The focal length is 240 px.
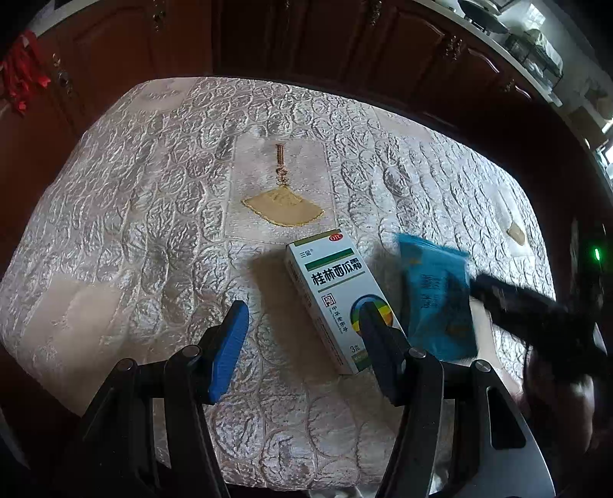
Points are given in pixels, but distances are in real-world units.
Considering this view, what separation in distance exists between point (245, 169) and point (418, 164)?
0.215 meters

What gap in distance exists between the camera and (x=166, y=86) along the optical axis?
245 millimetres

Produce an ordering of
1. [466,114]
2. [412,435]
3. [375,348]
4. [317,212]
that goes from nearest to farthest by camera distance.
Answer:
[412,435] < [375,348] < [317,212] < [466,114]

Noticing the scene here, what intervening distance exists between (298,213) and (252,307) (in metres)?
0.091

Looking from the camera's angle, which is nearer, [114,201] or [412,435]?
[412,435]

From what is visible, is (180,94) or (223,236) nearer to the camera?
(223,236)

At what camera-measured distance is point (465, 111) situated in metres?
0.986

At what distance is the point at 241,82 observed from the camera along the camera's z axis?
0.879ft

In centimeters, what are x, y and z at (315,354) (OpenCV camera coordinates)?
(0.8, 7.7, 16.1)

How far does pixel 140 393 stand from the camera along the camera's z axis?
0.176 feet

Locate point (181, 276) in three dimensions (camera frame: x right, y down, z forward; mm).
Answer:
(-94, 20, 163)

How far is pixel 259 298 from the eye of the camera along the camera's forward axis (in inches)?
6.68

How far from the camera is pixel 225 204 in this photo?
19.5cm

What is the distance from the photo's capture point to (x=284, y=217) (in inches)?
7.98

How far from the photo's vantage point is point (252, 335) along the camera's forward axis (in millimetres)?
158

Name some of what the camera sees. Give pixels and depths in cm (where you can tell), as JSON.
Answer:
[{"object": "crumpled blue wrapper", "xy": [435, 295], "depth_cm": 17.6}, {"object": "red ornament", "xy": [23, 77]}, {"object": "quilted table cover", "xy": [161, 214], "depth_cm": 17.7}]

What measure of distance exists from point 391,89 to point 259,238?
1.294 metres

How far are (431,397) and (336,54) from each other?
1286 mm
